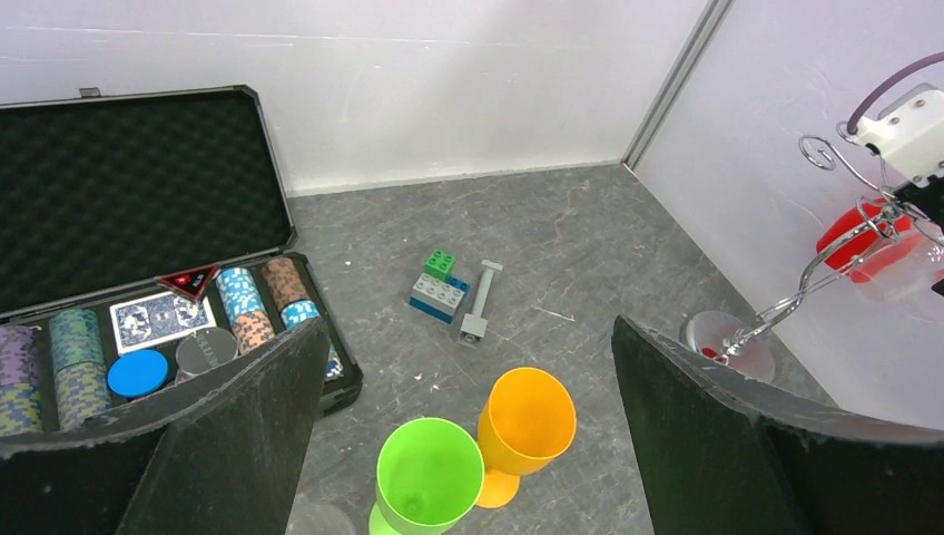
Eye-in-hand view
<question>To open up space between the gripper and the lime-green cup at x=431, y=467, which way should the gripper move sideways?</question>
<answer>right</answer>
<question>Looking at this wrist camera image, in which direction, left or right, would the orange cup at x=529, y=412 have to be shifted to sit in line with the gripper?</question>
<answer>left</answer>
